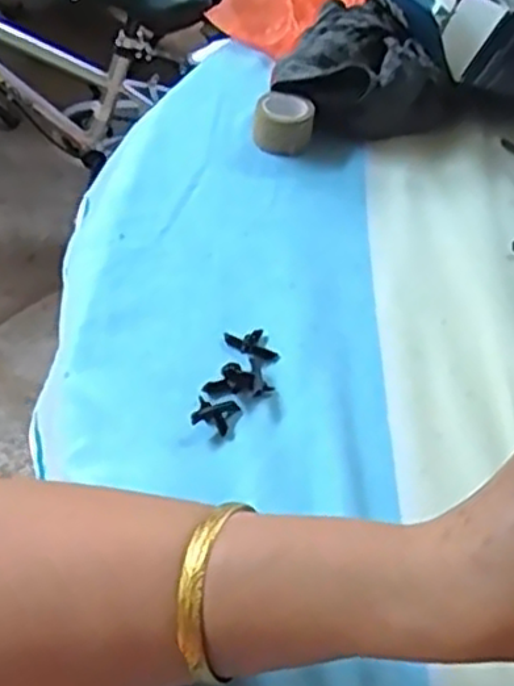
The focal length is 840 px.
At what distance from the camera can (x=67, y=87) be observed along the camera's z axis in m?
1.61

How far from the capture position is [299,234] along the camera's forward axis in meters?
0.48

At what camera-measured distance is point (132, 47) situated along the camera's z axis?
4.939 feet

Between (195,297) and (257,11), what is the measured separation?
0.33 metres

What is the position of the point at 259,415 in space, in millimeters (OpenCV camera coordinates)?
(1, 33, 383)

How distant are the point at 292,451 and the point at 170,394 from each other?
0.06m

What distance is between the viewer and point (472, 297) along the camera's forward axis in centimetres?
45.1

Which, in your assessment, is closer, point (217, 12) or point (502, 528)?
point (502, 528)

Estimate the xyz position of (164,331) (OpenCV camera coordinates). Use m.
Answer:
(-0.046, -0.006, 0.412)

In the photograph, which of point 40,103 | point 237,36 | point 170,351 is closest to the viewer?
point 170,351

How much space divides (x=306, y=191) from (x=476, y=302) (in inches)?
5.15

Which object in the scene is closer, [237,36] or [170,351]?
[170,351]

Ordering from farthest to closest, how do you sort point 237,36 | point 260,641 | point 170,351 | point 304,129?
point 237,36 > point 304,129 > point 170,351 > point 260,641

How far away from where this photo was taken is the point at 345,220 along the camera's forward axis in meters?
0.49

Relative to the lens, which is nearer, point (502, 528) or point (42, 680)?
point (502, 528)

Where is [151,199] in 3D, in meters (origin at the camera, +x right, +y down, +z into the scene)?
(-0.062, -0.085, 0.492)

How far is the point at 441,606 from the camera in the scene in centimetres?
22.8

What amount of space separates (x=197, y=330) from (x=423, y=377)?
11.3 cm

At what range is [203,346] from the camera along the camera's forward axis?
0.41 meters

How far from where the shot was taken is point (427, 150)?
0.55 m

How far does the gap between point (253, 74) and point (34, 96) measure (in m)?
1.09

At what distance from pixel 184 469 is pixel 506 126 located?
1.190 feet

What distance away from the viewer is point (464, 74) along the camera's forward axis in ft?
1.76
